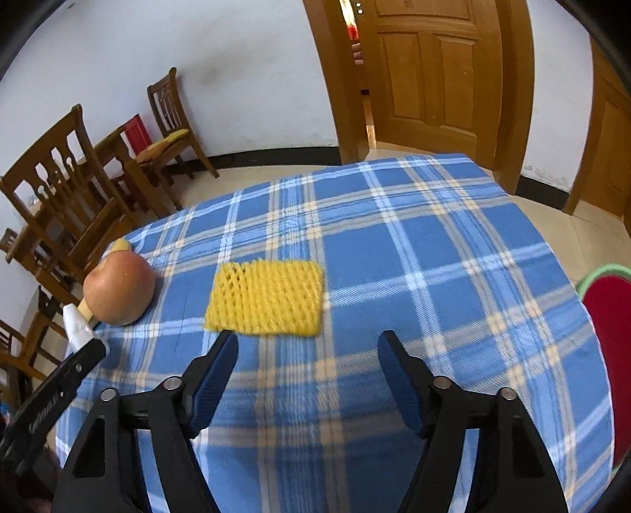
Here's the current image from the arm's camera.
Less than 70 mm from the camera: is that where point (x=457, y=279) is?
no
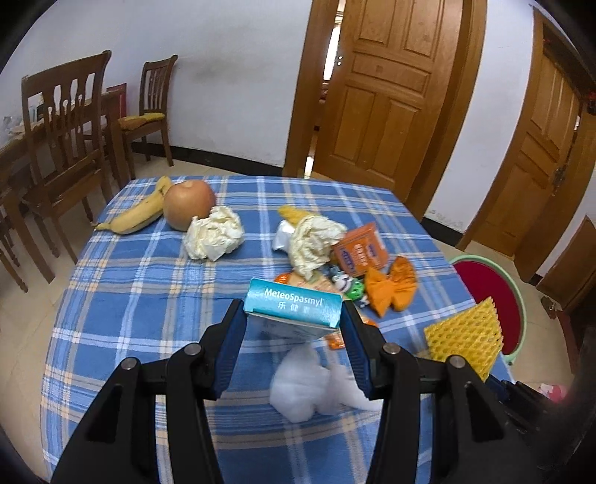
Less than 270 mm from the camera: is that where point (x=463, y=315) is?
yes
